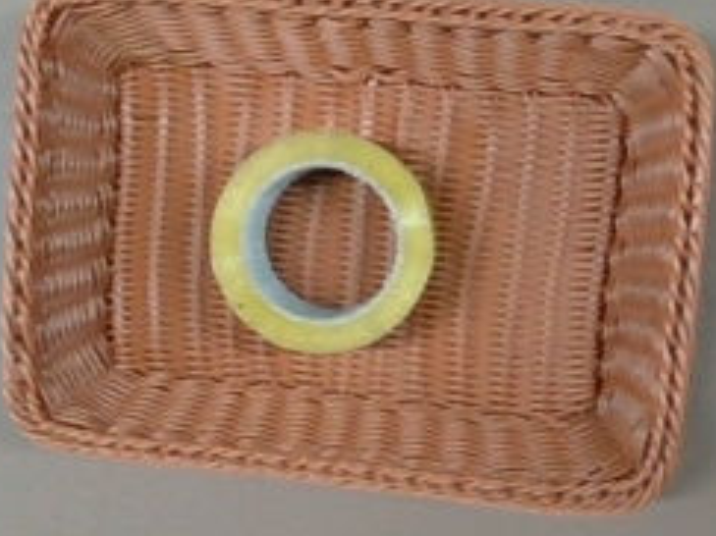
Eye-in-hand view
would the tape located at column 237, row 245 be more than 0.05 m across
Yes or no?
yes
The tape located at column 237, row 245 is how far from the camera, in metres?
~0.594 m
